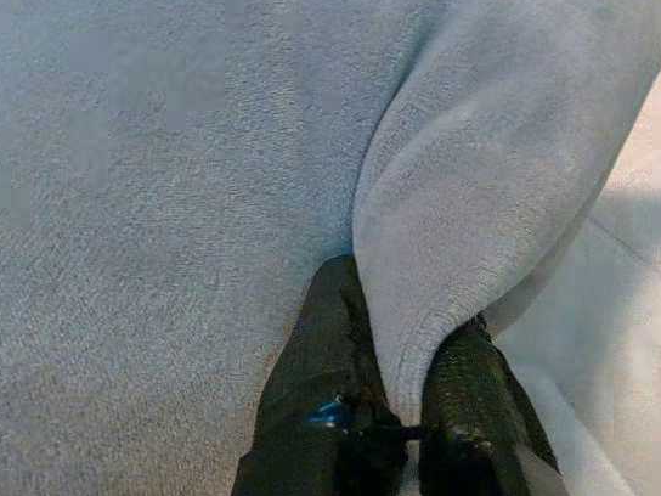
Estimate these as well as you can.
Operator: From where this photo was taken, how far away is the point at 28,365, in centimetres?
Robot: 7.6
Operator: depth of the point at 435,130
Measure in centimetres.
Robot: 8.9
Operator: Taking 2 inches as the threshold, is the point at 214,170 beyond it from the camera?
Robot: yes
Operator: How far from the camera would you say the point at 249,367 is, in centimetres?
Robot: 8.4
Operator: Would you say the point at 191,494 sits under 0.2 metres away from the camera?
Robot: yes
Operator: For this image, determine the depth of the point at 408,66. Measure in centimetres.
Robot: 9.8
